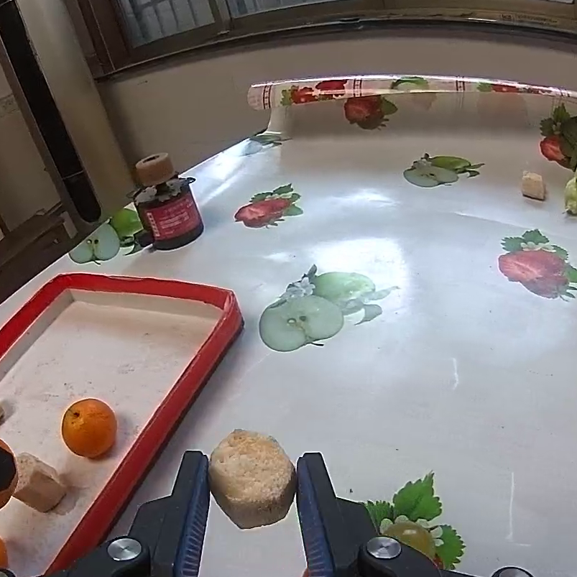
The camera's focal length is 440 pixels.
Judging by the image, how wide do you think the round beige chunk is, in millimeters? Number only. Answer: 24
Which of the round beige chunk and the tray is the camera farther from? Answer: tray
